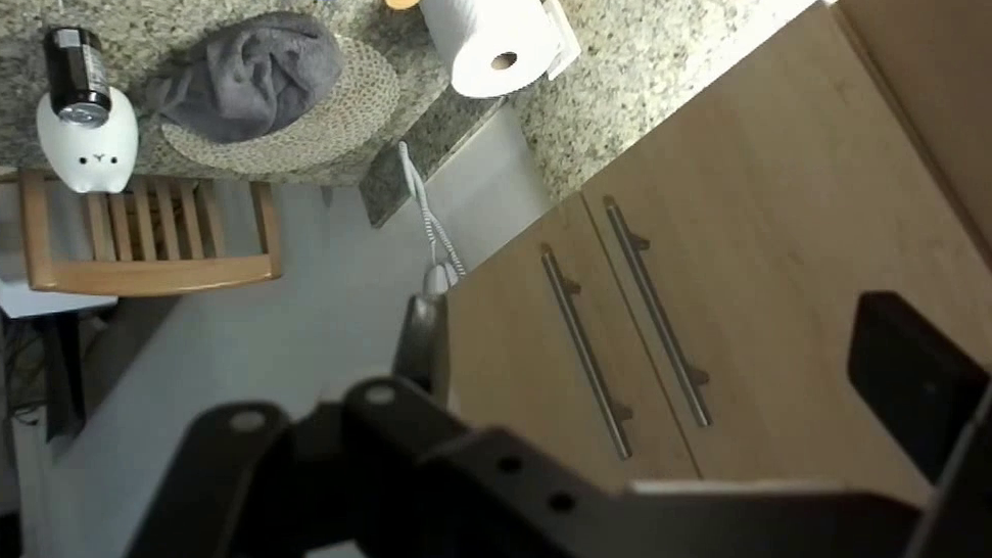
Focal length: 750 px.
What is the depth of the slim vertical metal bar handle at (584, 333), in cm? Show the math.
Real span ≈ 21.1 cm
Opposite edges: (549, 247), (632, 453)
Span in the image = sqrt((632 - 549)^2 + (453 - 247)^2) = 222 px
Distance from the camera = focal length * real span / span in the image = 750 * 21.1 / 222 = 71.3 cm
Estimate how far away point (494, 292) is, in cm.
81.0
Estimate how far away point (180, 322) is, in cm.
240.7
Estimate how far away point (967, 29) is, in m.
0.462
